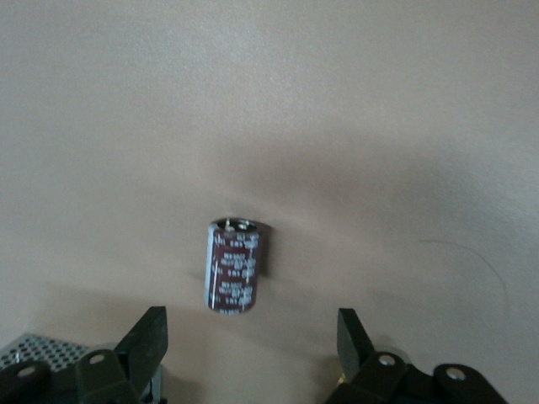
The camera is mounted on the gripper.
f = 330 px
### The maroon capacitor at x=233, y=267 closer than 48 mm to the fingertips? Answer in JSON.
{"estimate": true}

